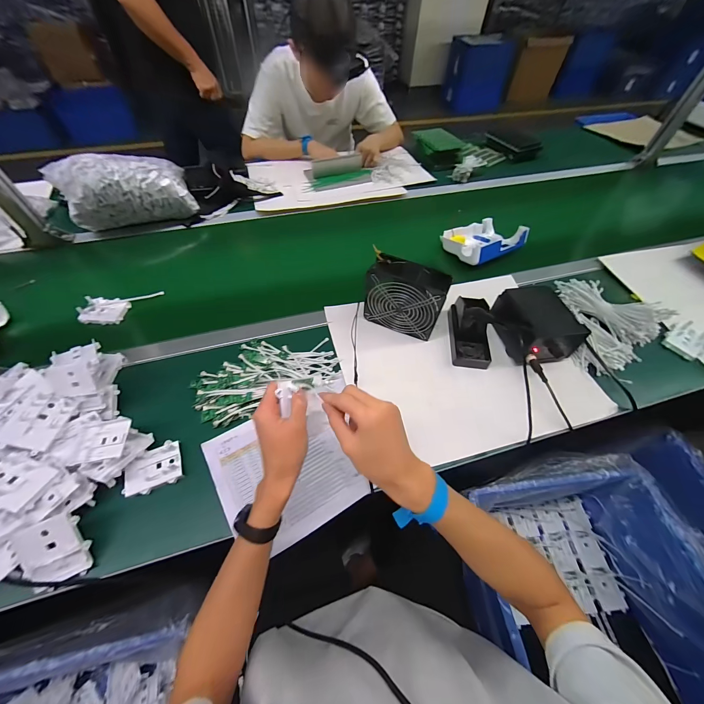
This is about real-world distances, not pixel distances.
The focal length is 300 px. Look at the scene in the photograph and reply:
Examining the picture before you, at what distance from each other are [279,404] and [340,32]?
3.339 feet

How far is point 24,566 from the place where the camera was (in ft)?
1.238

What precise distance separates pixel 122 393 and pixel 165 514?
0.736 feet

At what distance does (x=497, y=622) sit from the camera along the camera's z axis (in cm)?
50.4

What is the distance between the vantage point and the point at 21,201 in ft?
2.221

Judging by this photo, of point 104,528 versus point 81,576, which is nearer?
point 81,576

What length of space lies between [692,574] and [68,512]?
101.5 centimetres

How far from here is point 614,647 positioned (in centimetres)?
28.7

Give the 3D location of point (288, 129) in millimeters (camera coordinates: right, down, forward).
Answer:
(-231, -807, 1085)

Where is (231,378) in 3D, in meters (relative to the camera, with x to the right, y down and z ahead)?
(-0.225, 0.049, 0.556)

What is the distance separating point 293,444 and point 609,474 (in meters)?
0.696

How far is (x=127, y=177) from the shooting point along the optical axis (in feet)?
2.434

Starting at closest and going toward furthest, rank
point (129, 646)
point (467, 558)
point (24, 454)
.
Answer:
point (467, 558)
point (24, 454)
point (129, 646)

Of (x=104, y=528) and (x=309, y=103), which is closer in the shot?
(x=104, y=528)

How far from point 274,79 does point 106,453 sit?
1.172 m

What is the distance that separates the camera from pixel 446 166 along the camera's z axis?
1089 mm

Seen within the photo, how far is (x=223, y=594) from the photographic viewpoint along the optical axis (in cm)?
32.7

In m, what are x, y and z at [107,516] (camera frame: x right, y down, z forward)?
(-0.361, 0.243, 0.441)

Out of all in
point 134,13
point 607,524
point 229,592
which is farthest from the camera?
point 134,13

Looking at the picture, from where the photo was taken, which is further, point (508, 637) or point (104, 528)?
point (508, 637)

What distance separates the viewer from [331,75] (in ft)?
2.892

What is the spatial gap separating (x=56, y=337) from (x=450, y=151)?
129.6cm

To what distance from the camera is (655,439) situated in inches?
38.36
